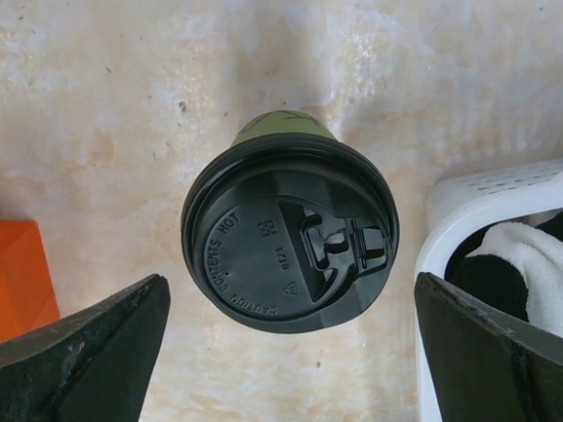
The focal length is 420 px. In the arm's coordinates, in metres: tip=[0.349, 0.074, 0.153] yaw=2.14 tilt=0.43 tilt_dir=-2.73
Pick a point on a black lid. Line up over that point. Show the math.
Black lid: at (292, 233)
Where the gripper would land: (289, 254)
Error right in the picture ≈ 0.001 m
Error up in the picture ≈ 0.010 m
Picture right, in the arm's axes = (cos(yaw), sin(yaw)) = (cos(2.14), sin(2.14)) = (-0.539, 0.842)
Picture up, in the arm's axes = (-sin(yaw), cos(yaw)) = (-0.842, -0.539)
Move = error right × picture right + error up × picture up = 0.001 × (-0.539, 0.842) + 0.010 × (-0.842, -0.539) = (-0.009, -0.005) m
New position = tip + move = (0.349, 0.074) + (-0.009, -0.005) = (0.340, 0.069) m
Distance to move = √((-0.009)² + (-0.005)²) = 0.010 m
Lined up before moving (within 0.02 m)? 0.010 < 0.02, so yes
